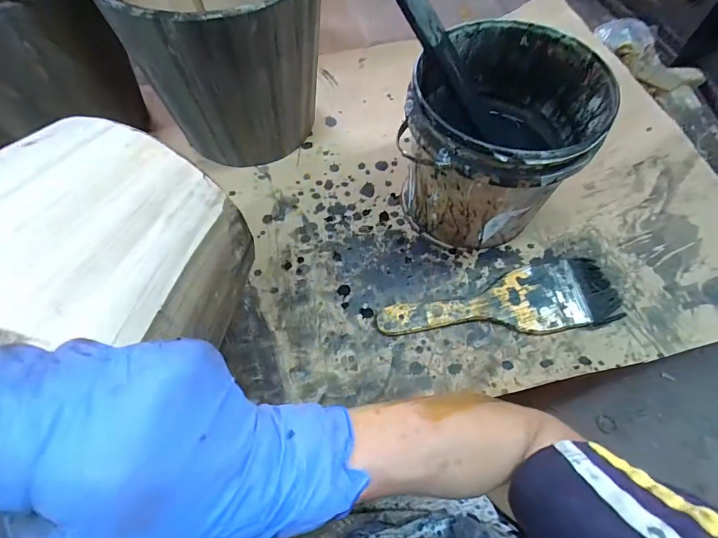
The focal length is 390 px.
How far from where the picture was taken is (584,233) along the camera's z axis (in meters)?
0.463

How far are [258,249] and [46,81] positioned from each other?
0.866ft

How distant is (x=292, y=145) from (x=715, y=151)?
56.3cm

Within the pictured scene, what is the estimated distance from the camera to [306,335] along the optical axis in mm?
408

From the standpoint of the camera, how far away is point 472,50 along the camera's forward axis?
1.329ft

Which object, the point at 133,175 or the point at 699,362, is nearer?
the point at 133,175

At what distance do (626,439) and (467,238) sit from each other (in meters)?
0.978

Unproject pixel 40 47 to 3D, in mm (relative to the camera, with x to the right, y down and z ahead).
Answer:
(-298, -207, 365)

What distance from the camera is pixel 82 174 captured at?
0.711ft

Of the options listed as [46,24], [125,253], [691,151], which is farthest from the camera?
[691,151]

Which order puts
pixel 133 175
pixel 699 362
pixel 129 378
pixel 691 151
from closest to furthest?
1. pixel 129 378
2. pixel 133 175
3. pixel 691 151
4. pixel 699 362

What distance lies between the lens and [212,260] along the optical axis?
264mm

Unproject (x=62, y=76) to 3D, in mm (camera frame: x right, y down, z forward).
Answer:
(-301, -196, 397)

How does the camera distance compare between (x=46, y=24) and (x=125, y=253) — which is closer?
(x=125, y=253)

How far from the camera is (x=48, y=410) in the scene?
0.116m

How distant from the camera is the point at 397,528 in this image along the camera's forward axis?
1.496ft

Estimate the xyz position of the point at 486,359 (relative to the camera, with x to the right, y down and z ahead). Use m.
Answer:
(0.127, 0.091, 0.394)

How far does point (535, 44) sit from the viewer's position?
0.390m

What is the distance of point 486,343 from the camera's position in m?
0.406

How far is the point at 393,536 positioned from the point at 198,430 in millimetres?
426

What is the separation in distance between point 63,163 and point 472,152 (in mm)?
281

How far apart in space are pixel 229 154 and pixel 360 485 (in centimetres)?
42.4
